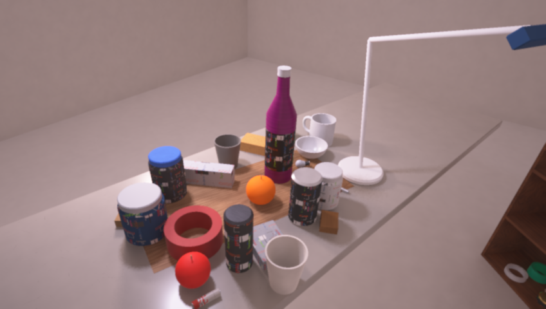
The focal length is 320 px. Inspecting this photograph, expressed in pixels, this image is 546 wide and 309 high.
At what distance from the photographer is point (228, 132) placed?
2853 millimetres

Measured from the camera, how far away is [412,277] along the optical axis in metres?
1.657

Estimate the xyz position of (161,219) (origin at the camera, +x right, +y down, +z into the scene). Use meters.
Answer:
(-0.226, 0.131, 0.651)

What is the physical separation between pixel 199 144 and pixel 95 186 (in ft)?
2.722

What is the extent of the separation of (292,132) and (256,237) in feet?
0.887

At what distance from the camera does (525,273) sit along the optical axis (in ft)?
5.445

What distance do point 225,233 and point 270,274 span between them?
108 mm

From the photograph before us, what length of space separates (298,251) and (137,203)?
31.8cm

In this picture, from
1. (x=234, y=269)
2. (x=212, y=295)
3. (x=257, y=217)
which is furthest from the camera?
(x=257, y=217)

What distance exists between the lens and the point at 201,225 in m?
0.706

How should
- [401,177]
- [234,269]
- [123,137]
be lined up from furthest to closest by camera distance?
[123,137], [401,177], [234,269]

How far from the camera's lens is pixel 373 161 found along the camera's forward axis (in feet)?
3.067

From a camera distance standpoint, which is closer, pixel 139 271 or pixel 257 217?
pixel 139 271

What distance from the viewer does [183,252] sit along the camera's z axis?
61.4 cm

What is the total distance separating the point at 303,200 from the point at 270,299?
206 millimetres

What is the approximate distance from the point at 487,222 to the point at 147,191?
84.25 inches

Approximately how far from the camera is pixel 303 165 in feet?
2.999

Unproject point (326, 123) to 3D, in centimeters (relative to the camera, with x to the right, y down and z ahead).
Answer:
(17.4, -10.2, 105.5)

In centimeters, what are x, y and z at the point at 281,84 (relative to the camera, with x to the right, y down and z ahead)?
(1.8, -16.0, 73.1)

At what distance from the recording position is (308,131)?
1.066 metres

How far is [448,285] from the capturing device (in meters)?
1.624

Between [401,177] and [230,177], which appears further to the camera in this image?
[401,177]

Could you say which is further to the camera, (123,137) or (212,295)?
(123,137)
